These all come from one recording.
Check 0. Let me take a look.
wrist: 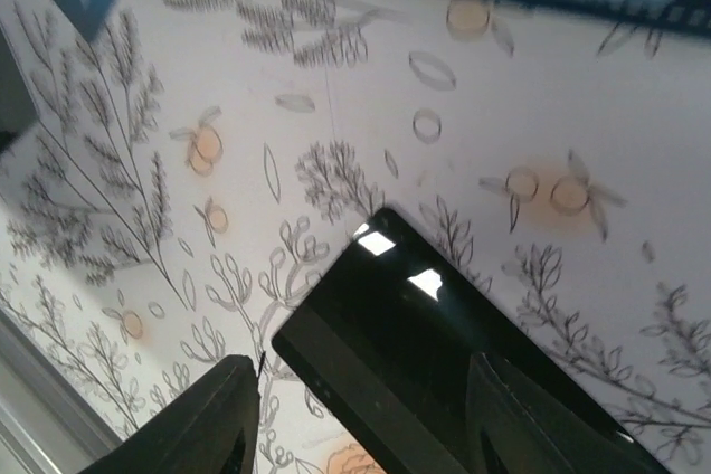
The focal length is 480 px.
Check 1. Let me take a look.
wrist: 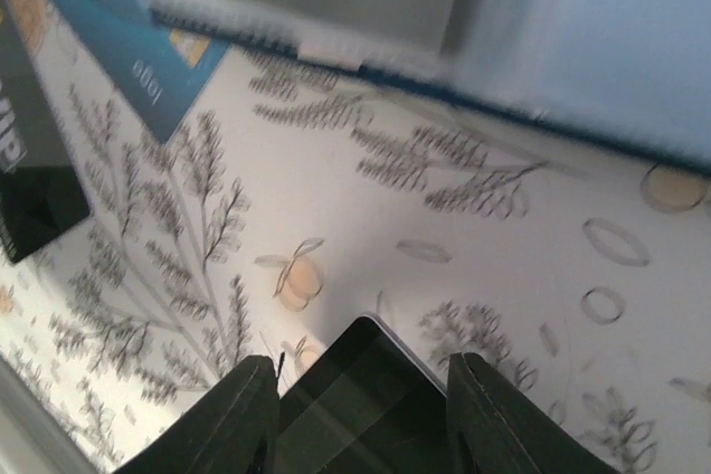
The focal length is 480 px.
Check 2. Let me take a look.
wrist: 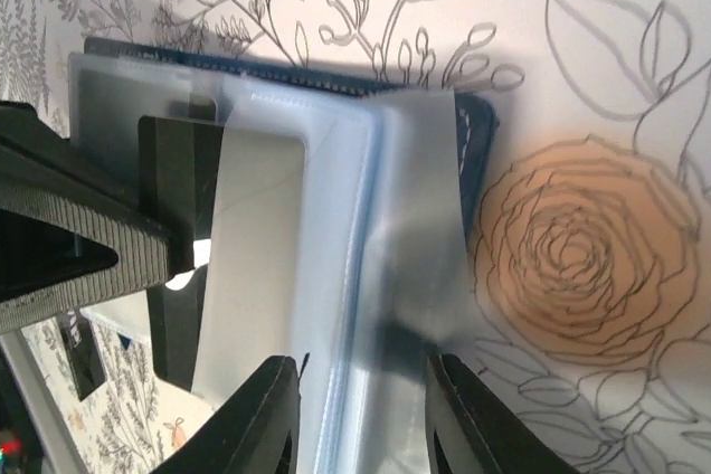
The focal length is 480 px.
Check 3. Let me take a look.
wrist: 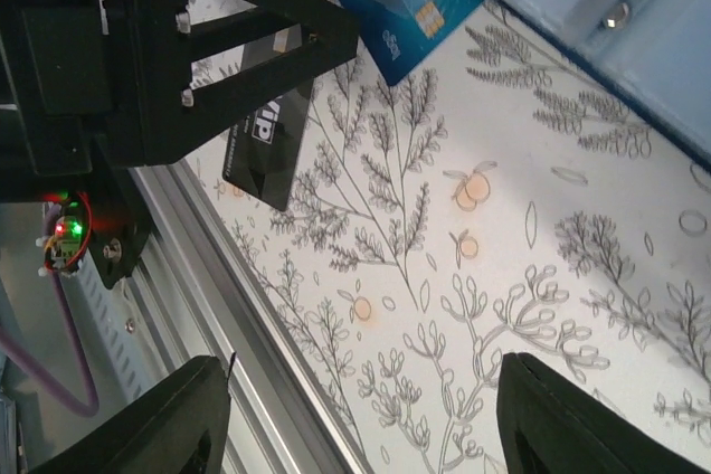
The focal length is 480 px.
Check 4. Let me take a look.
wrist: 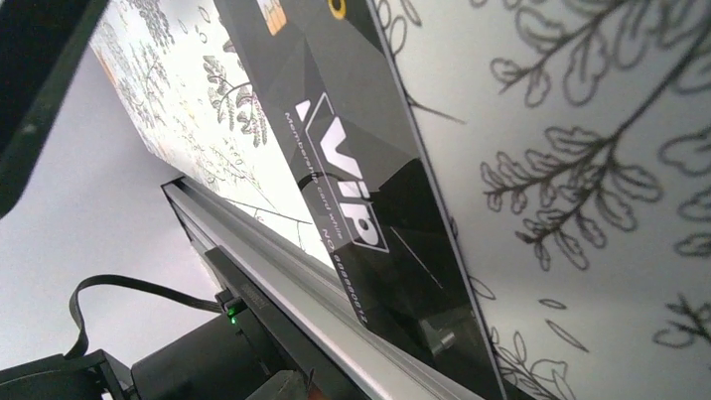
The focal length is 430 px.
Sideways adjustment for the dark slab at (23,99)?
0.066 m to the left

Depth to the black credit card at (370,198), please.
Roughly 0.073 m

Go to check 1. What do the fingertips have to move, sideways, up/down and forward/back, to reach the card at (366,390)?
0.000 m to the left, 0.011 m down, 0.008 m forward

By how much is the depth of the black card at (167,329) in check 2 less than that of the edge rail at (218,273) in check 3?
0.109 m

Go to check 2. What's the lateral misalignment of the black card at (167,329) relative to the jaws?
0.063 m to the left

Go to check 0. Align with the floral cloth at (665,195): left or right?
Right

